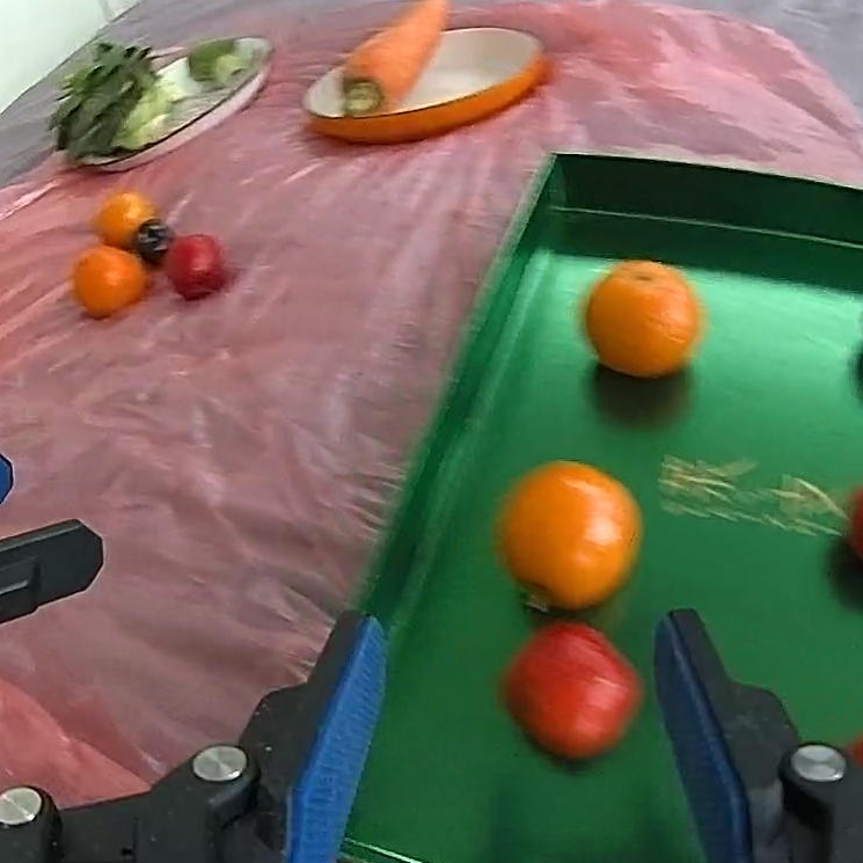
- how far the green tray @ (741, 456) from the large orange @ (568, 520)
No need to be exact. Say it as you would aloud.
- Eight centimetres
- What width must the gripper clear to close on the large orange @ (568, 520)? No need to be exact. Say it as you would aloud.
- Four centimetres
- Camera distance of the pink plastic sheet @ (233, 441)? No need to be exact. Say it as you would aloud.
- Twenty-seven centimetres
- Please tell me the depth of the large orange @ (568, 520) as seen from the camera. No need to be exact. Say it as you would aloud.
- Twenty centimetres
